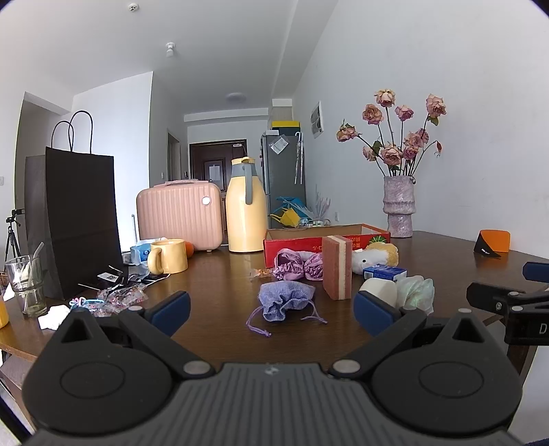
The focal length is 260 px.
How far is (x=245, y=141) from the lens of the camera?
4.907m

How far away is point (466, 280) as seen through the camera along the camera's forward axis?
1.289 ft

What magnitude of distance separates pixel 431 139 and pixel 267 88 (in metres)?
3.329

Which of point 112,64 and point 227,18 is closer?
point 227,18

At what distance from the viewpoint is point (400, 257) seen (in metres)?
0.626

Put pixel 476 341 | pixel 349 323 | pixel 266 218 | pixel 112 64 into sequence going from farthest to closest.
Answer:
pixel 112 64 → pixel 266 218 → pixel 349 323 → pixel 476 341

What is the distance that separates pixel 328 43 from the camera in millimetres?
1885

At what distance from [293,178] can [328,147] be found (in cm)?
111.3

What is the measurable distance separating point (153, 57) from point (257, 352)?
322.6 centimetres

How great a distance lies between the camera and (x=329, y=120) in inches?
86.85

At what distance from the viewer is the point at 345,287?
39.5cm

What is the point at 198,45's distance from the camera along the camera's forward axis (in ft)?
7.216

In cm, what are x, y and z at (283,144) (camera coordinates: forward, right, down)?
(334.5, 14.2, -115.3)

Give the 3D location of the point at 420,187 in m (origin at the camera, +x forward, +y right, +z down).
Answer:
(1.047, 0.686, -0.196)

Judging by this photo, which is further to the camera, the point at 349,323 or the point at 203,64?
the point at 203,64

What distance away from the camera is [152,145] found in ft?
9.255

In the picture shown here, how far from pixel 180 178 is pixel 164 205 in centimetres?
382.3

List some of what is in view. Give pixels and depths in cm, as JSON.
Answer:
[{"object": "black paper bag", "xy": [72, 220], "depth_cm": 43.6}, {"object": "purple satin scrunchie", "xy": [299, 268], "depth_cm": 51.2}, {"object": "brown counter", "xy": [220, 285], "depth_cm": 50.9}, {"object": "lavender drawstring pouch", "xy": [285, 300], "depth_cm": 33.4}]
